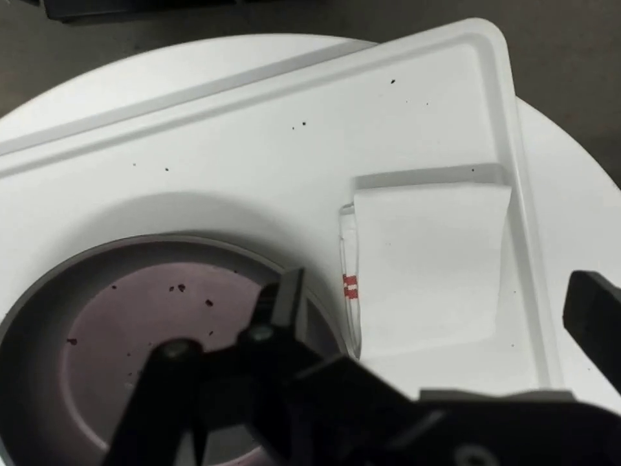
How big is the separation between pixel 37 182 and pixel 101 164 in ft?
0.186

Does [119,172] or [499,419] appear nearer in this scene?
[499,419]

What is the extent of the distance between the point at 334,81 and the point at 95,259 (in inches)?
9.93

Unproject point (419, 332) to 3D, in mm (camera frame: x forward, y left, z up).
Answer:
(478, -112, -102)

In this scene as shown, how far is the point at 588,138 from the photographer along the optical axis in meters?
1.287

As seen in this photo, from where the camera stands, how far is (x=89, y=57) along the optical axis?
114.4 centimetres

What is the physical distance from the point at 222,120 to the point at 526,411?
37.6 cm

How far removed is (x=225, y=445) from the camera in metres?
0.494

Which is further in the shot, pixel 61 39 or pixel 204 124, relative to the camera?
pixel 61 39

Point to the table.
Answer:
[573, 194]

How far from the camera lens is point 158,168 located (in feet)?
1.415

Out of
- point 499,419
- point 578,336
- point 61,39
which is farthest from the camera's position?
point 61,39

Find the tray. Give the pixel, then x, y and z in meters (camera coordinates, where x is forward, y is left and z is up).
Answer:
[254, 156], at (0.432, 0.050, 0.069)

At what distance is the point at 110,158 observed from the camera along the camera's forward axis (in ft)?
1.403

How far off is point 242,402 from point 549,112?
1376mm

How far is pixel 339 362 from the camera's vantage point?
98mm

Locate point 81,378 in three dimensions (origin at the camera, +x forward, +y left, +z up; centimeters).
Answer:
(47.9, 22.1, -14.1)

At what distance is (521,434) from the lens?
86mm

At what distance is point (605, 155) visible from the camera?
1302 mm
